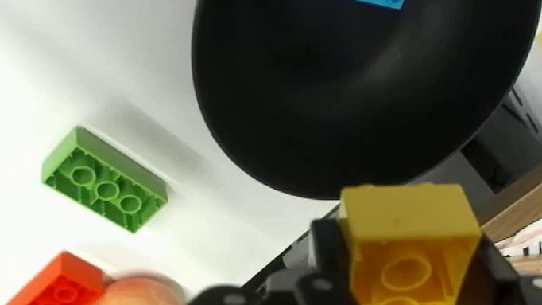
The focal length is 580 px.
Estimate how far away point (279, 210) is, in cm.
40.4
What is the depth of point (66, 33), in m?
0.291
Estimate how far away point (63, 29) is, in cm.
28.9
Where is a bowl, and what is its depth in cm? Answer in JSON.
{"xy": [334, 113], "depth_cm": 34.5}
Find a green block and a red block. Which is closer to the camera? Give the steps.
Green block: at (106, 181), depth ~ 32.5 cm
Red block: at (53, 299), depth ~ 37.5 cm
Depths: 32.5 < 37.5
Answer: green block
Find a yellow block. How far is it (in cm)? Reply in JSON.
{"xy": [415, 217], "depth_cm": 15.1}
